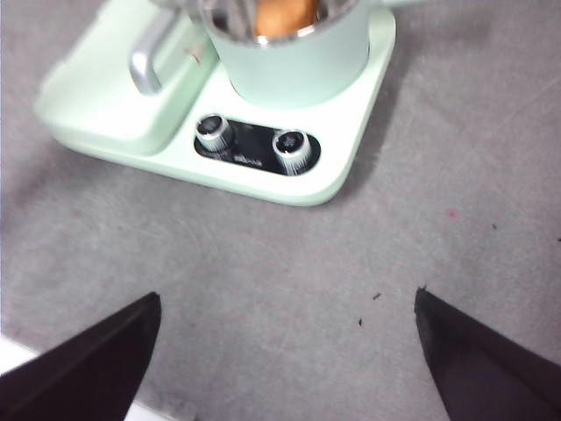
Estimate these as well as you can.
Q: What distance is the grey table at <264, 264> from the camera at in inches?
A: roughly 15.3 inches
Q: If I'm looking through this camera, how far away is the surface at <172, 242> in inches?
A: roughly 16.6 inches
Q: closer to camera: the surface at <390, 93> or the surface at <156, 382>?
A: the surface at <156, 382>
